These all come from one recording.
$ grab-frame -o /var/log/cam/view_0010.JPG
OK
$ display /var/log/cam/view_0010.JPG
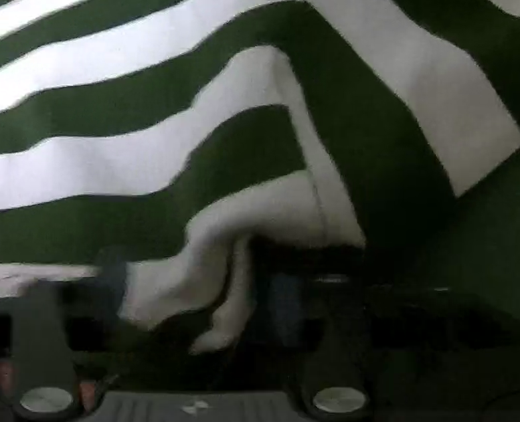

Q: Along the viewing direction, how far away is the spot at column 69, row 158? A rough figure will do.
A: 22 cm
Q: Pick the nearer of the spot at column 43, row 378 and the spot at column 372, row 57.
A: The spot at column 43, row 378
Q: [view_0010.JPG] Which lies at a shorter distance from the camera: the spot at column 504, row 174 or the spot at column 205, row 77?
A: The spot at column 504, row 174
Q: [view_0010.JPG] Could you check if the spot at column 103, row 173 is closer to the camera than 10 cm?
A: No
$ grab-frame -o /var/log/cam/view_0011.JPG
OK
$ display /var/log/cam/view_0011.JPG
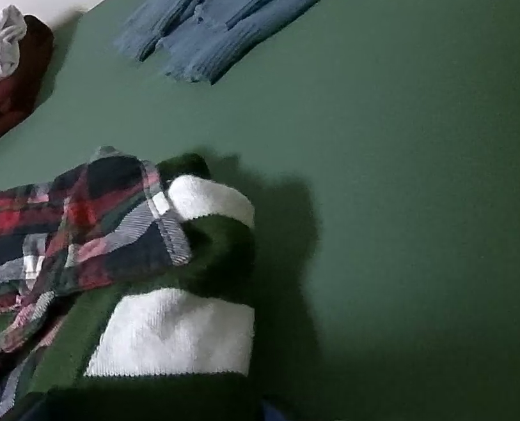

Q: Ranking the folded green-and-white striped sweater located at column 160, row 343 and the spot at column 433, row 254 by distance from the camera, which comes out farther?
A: The spot at column 433, row 254
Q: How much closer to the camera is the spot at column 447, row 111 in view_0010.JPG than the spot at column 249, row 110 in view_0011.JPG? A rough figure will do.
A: 12 cm
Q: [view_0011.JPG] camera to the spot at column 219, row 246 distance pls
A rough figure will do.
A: 16 cm
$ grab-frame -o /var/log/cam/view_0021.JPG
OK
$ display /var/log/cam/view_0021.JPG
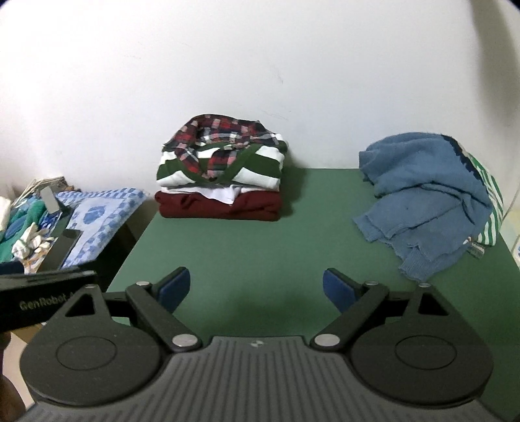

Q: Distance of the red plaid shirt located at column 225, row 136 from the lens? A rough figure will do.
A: 46 cm
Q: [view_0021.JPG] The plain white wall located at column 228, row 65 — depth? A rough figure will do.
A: 45 cm
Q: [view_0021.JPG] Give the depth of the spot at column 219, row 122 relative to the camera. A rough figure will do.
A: 48 cm
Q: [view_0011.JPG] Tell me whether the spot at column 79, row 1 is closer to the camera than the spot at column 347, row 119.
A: No
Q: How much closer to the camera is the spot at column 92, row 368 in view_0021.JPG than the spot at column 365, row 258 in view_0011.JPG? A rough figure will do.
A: 16 cm
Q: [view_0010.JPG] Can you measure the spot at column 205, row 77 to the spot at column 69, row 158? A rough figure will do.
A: 8 cm
